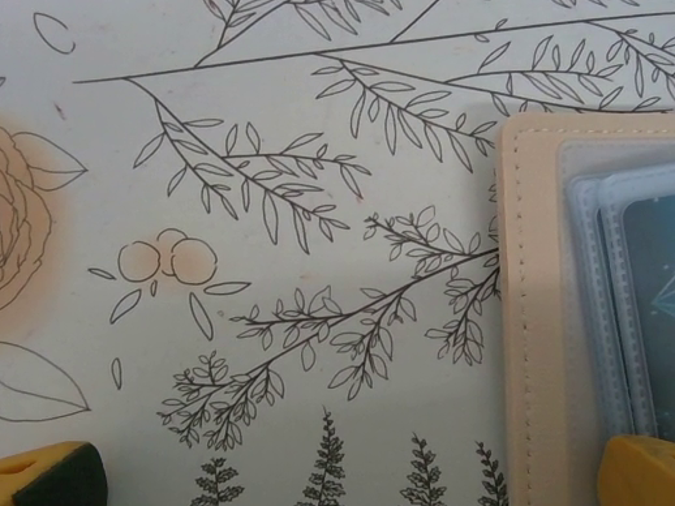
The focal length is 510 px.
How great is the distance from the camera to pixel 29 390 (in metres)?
0.097

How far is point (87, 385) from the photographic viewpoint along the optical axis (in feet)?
0.319

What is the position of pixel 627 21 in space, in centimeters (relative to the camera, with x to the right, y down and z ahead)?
(6.2, -4.9, 11.0)

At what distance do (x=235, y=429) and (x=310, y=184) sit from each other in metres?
0.050

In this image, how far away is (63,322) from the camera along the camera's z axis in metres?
0.099

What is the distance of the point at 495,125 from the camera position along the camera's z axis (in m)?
0.106

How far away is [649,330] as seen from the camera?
0.095m

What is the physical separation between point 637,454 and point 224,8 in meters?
0.112

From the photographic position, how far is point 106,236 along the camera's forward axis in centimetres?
10.1

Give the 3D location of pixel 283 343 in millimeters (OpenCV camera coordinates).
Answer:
(-11, 18, 100)

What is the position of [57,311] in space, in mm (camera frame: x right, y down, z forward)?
(-54, 11, 99)

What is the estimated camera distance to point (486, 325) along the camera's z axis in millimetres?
101

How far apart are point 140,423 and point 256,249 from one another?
40 mm

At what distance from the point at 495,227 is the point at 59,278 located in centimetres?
8.7

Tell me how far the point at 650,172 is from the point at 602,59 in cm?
2.8

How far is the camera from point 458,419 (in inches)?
3.91

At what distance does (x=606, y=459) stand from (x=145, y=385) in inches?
3.40

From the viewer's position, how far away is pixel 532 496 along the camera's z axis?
0.095 metres
